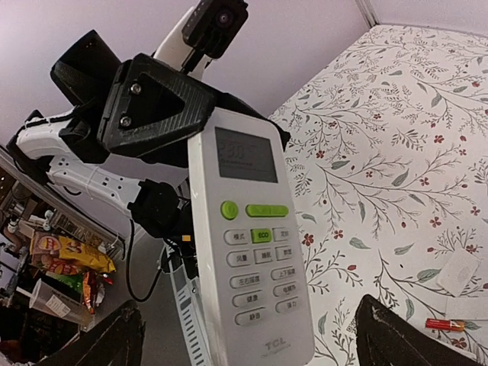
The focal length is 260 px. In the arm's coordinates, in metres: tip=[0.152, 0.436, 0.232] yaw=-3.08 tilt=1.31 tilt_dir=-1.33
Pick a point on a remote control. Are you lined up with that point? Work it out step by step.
Remote control: pixel (253, 282)
Going straight down, the gripper lands at: (261, 320)
Gap right in the image ≈ 0.002 m
Gap up in the image ≈ 0.015 m
Image right, in the arm's axes = (cos(yaw), sin(yaw)) = (cos(-3.08), sin(-3.08)) = (-0.998, -0.062)
Image up, in the arm's axes = (-sin(yaw), cos(yaw)) = (0.062, -0.998)
Move = gap right · image right + gap up · image up = 0.002 · (-0.998, -0.062) + 0.015 · (0.062, -0.998) = (-0.001, -0.015) m
New position = tip + move = (0.152, 0.436) + (-0.001, -0.015) = (0.151, 0.421) m
Distance to move = √((-0.001)² + (-0.015)²) = 0.015 m
Lined up (within 0.02 m)? 0.015 < 0.02, so yes
